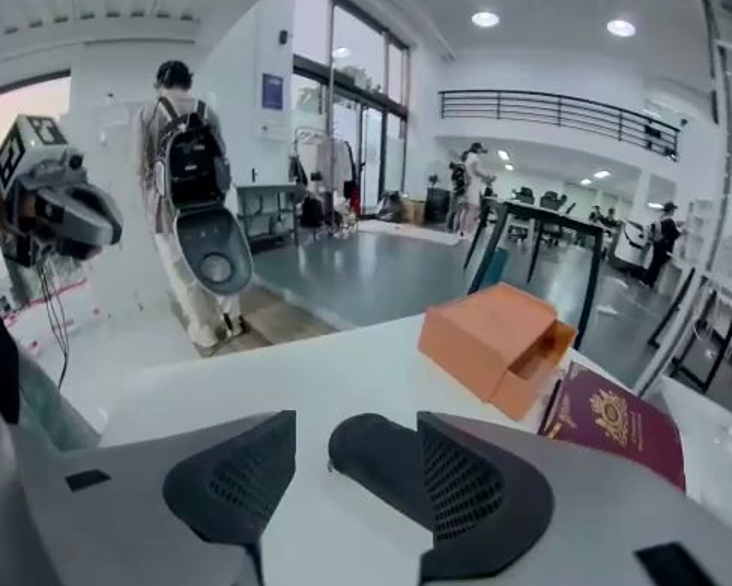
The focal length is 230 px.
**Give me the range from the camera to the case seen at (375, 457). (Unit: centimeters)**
17.1 centimeters.

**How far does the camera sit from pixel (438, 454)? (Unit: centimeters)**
8.6 centimeters.

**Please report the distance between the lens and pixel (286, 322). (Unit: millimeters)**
1465 millimeters.

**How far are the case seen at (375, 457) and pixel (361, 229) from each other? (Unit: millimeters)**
3770 millimeters.

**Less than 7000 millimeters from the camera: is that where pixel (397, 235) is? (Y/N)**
Y.

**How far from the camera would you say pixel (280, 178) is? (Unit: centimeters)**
249.6 centimeters.

